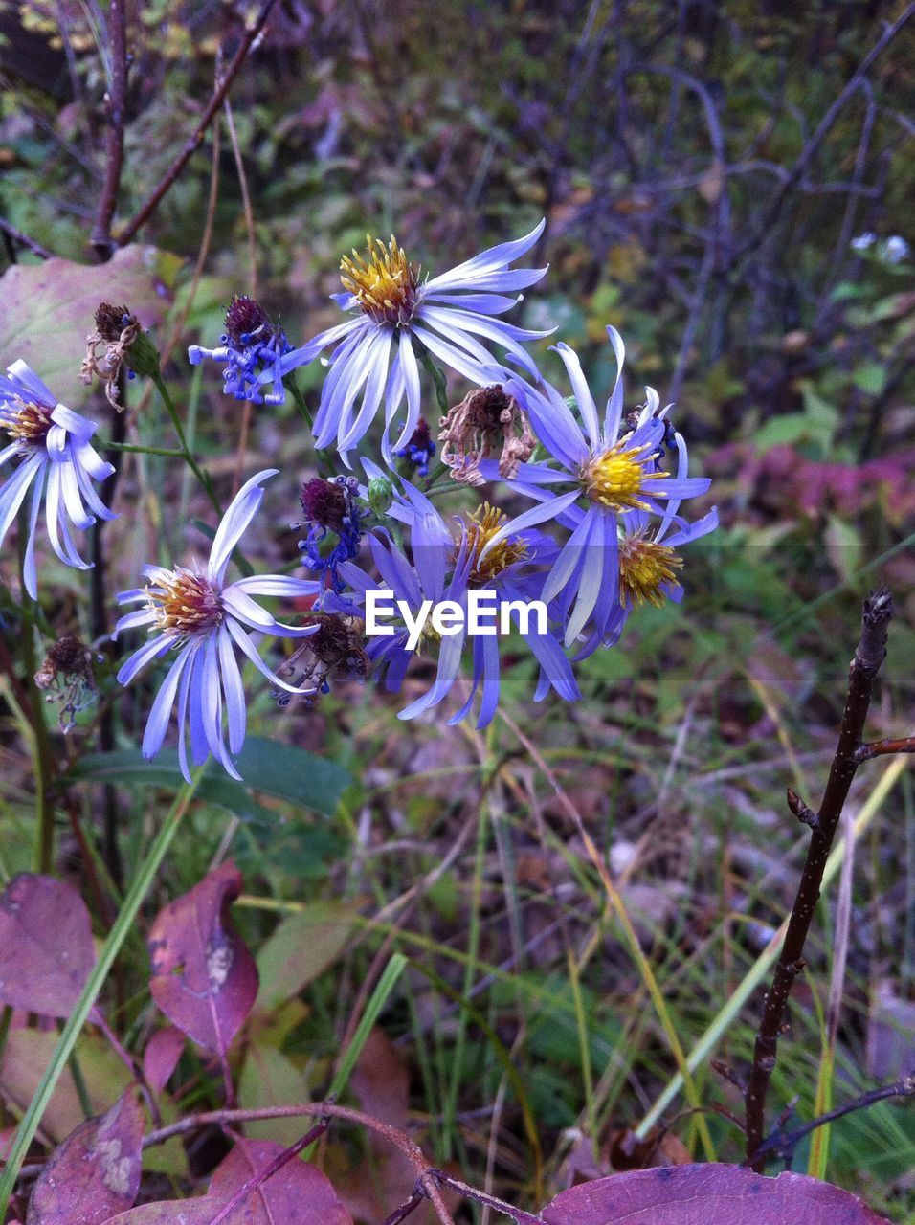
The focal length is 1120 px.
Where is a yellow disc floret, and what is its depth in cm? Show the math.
Location: (382, 282)
Edges: (366, 239), (407, 322)
Apparent size = √((407 − 366)² + (322 − 239)²) = 93 px
Actual size ≈ 1.1 cm
Depth = focal length × actual size / apparent size = 1120 × 1.1 / 93 = 13.2 cm
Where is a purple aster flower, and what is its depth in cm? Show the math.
Location: (595, 484)
Edges: (573, 641), (608, 327)
Apparent size = √((608 − 573)² + (641 − 327)²) = 316 px
Actual size ≈ 3.4 cm
Depth = focal length × actual size / apparent size = 1120 × 3.4 / 316 = 12.1 cm
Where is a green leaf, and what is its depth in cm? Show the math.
Location: (226, 790)
Edges: (74, 766), (348, 786)
Apparent size = √((348 − 74)² + (786 − 766)²) = 275 px
Actual size ≈ 4.1 cm
Depth = focal length × actual size / apparent size = 1120 × 4.1 / 275 = 16.7 cm
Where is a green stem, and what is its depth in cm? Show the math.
Location: (37, 722)
Edges: (22, 511), (47, 871)
Apparent size = √((47 − 22)² + (871 − 511)²) = 361 px
Actual size ≈ 5.3 cm
Depth = focal length × actual size / apparent size = 1120 × 5.3 / 361 = 16.4 cm
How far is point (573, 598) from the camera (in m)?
0.118
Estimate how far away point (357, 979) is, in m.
0.228
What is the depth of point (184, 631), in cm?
13.2
